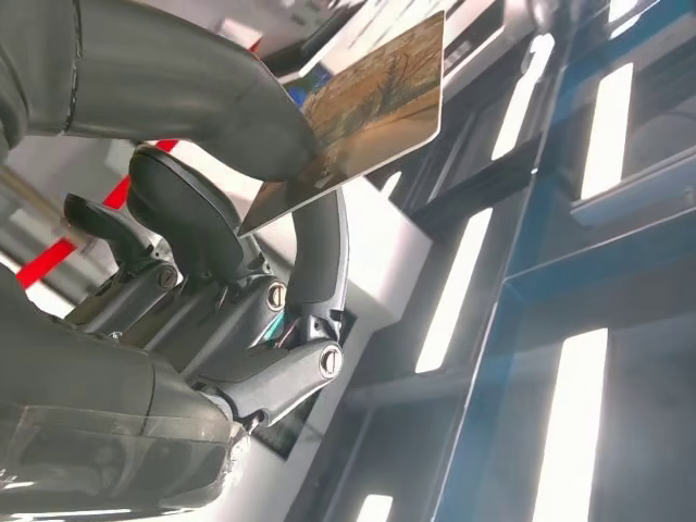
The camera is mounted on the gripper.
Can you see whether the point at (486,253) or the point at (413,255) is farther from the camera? point at (413,255)
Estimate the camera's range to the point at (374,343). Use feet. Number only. 13
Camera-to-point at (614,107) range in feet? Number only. 10
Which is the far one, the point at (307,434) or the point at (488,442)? point at (307,434)
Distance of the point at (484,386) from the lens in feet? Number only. 8
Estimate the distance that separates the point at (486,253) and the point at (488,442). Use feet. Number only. 5
